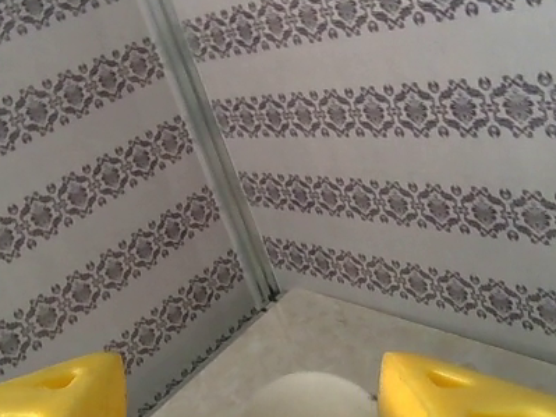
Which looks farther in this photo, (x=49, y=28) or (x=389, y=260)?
(x=389, y=260)

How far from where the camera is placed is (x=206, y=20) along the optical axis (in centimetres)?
80.6

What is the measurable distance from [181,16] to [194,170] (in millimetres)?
257

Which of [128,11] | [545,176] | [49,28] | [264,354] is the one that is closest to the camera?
[545,176]

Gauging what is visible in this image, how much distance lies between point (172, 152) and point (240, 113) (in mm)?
133

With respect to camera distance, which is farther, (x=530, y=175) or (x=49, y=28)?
(x=49, y=28)

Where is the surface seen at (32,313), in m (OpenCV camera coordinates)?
(-0.347, 0.148, 0.767)

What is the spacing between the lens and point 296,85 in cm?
76.1

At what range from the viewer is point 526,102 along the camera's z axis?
565 millimetres

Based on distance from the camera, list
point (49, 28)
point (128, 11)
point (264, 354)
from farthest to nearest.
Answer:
point (264, 354)
point (128, 11)
point (49, 28)

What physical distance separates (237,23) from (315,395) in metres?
0.735

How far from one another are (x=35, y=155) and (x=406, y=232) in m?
0.525

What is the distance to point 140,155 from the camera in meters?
0.859

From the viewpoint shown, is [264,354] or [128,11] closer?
[128,11]

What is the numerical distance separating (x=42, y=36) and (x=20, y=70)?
0.190 ft

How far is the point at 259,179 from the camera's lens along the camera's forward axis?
3.039 feet

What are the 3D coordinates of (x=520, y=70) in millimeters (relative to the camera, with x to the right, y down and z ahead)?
(242, -138, 550)

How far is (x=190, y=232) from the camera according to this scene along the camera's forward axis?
94.6 centimetres

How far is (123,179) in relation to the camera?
2.768 feet

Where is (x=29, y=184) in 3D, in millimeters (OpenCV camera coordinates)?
(-345, -33, 744)

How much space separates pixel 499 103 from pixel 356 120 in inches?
7.60

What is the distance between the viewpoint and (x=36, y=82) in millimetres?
733

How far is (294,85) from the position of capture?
763mm
